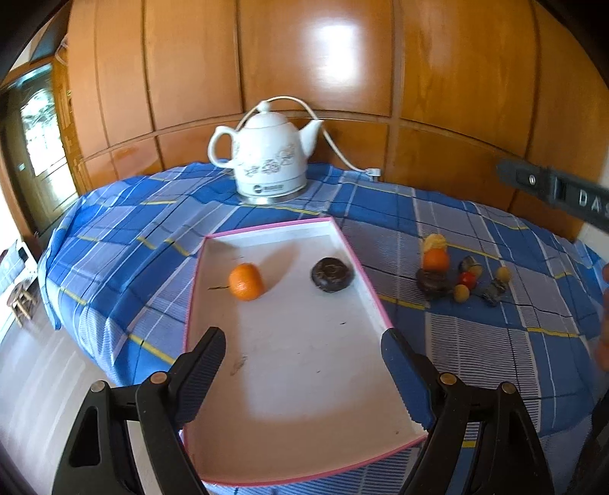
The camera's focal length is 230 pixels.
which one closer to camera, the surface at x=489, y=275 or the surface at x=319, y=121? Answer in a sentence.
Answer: The surface at x=489, y=275 is closer to the camera.
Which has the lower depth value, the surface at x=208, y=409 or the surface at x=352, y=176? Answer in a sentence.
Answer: Pretty sure it's the surface at x=208, y=409.
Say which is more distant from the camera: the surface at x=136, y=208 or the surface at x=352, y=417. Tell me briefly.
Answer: the surface at x=136, y=208
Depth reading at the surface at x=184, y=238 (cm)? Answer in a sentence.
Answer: It's about 35.1 cm away.
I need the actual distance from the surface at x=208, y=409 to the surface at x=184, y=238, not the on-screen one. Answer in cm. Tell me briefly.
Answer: 27.6 cm or so.
